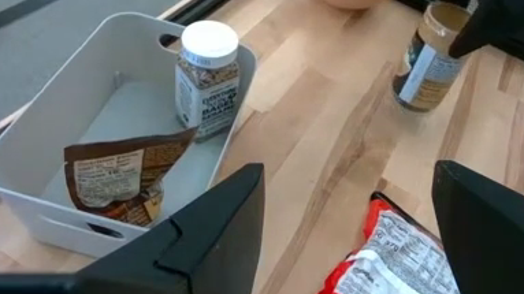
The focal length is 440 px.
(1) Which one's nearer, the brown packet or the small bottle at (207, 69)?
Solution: brown packet
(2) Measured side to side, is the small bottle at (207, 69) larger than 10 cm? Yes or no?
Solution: No
